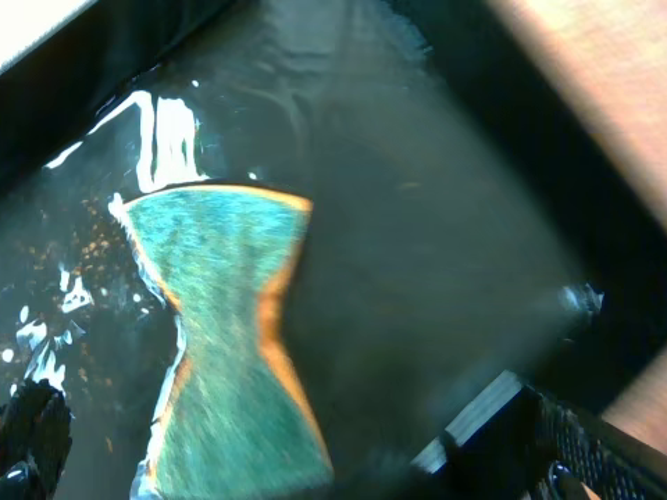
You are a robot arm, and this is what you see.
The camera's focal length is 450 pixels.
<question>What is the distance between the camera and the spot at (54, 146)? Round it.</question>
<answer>That's 14 cm.</answer>
